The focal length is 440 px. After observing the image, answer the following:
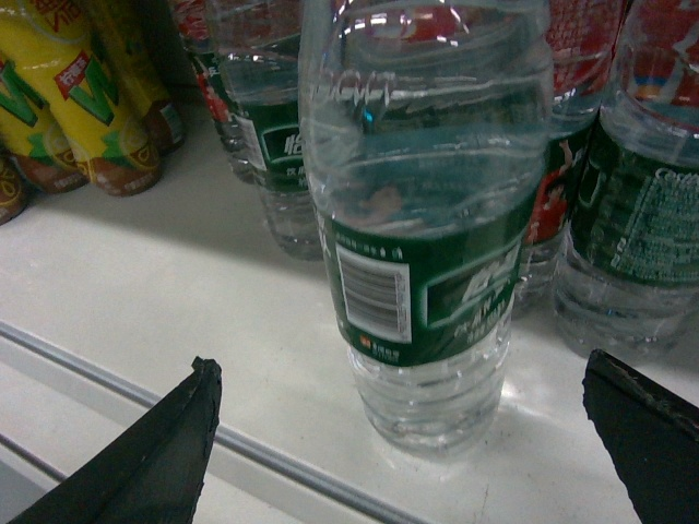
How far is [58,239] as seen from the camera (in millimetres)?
364

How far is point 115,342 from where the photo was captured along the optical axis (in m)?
0.276

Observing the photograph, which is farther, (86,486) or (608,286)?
(608,286)

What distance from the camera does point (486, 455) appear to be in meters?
0.195

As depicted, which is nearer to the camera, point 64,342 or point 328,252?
point 328,252

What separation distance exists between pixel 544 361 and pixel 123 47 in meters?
0.396

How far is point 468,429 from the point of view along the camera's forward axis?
7.43 inches

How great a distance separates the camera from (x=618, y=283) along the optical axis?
18.3 cm

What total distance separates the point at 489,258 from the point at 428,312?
2.1cm

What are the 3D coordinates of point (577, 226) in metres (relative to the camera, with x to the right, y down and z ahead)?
(0.096, -0.020, 0.190)

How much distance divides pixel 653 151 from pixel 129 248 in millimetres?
343

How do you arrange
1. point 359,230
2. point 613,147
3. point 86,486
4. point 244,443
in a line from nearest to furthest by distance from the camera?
point 86,486 → point 359,230 → point 613,147 → point 244,443

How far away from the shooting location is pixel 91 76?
0.328 meters

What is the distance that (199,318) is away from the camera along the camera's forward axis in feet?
0.922

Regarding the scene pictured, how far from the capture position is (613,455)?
0.089m

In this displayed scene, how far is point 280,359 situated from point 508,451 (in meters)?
0.127

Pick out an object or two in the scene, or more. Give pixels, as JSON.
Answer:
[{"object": "water bottle", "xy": [425, 218]}]

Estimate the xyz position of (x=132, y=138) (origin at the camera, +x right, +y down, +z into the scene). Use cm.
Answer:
(-19.2, -11.5, 37.3)
